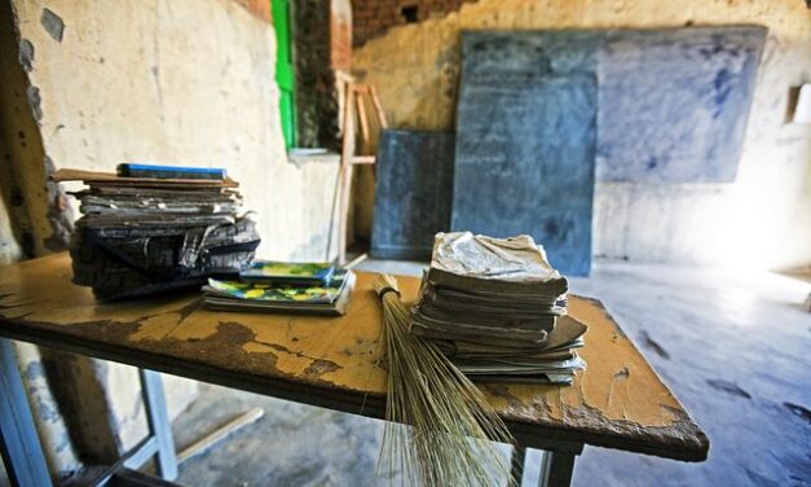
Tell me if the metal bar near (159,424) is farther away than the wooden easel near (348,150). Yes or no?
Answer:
No.
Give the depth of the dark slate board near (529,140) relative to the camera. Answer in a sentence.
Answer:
The dark slate board near (529,140) sits about 10.1 feet away.
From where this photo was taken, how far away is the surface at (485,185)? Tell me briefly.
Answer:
Close to 10.3 feet.
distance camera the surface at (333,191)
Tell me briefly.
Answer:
Depth: 10.1 feet.
